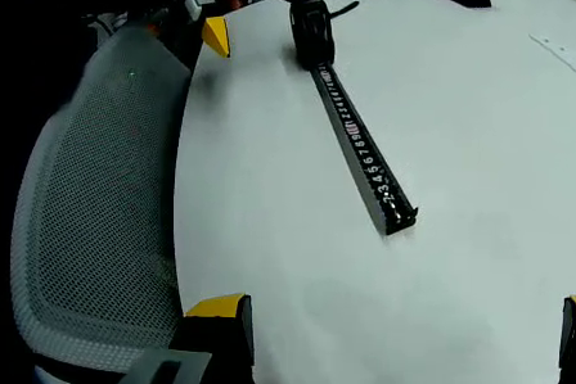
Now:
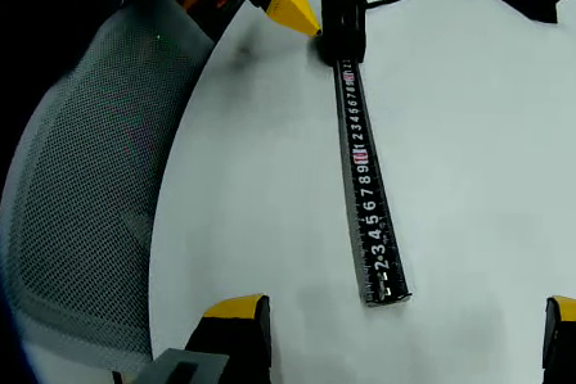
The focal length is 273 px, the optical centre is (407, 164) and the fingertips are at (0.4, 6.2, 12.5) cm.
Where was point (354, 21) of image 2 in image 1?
[323, 28]
